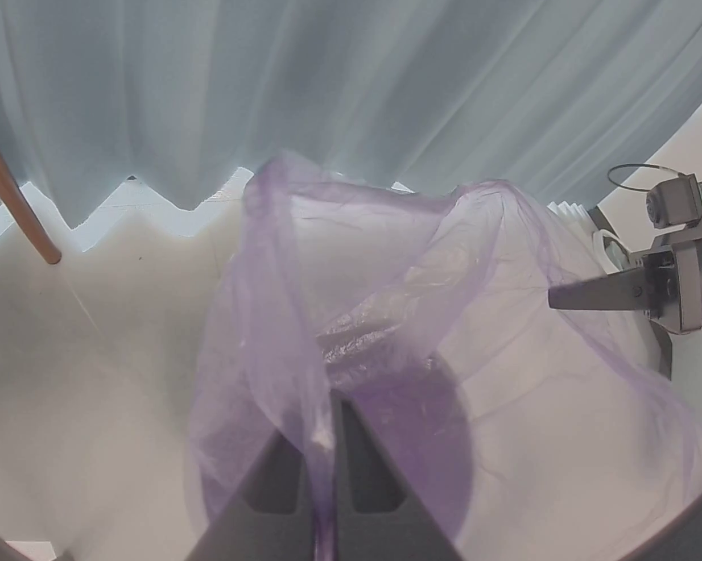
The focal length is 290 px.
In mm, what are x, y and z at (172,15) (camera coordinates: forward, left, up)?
(188, 173, 263)

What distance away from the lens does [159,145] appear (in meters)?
0.331

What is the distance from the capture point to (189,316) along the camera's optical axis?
401mm

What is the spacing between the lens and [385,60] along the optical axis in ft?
0.987

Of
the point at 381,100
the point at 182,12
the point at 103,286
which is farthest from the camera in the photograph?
the point at 381,100

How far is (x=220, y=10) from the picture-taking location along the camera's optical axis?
19.0 cm

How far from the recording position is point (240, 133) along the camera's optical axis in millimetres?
398

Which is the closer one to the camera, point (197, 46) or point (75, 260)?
point (197, 46)

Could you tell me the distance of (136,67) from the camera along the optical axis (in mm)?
243

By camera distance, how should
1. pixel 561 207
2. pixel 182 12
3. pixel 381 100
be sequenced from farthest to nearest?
pixel 561 207 → pixel 381 100 → pixel 182 12

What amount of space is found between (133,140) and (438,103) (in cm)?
50.3

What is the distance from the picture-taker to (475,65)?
37.8 centimetres

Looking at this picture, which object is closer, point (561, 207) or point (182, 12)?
point (182, 12)

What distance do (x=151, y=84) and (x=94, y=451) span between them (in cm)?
47.3

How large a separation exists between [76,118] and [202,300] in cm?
31.1

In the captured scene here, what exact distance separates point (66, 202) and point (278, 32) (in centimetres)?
37.0

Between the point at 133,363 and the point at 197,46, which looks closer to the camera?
the point at 197,46

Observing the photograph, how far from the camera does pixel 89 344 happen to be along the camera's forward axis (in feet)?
1.021

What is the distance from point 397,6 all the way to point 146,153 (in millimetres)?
402

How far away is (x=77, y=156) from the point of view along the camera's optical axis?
26.1 cm

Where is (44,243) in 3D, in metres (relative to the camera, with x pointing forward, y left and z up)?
(0.277, 0.421, 0.038)

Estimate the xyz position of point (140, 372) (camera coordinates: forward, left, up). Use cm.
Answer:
(33.6, 28.1, -13.3)

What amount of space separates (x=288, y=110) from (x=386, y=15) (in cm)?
20.4
